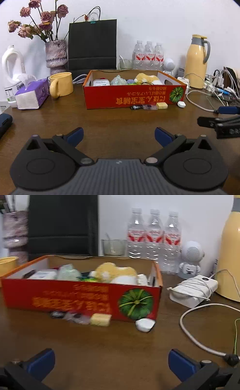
the white charger at (195, 288) depth from viewpoint (cm): 40.8
lens-to-yellow block at (100, 319) distance (cm): 30.4
estimated depth of the surface at (2, 250) (cm): 76.2
line length the white charger at (195, 288) to the surface at (65, 378) (cm): 34.6
Euclidean the yellow block at (100, 319)–the surface at (146, 212) (cm): 47.0
deeper object, the surface at (176, 363) vs the surface at (146, 212): surface at (146, 212)
depth at the surface at (17, 265) (cm): 48.8
